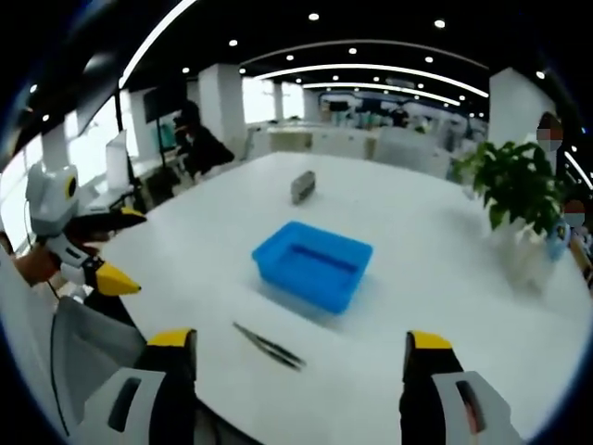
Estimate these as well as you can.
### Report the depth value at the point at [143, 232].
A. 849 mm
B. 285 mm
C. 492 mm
C. 492 mm

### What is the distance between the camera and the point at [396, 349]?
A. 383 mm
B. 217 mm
B. 217 mm

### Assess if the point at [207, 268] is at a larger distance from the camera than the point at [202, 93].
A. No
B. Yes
A. No

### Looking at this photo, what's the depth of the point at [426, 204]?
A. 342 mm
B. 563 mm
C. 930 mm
B. 563 mm

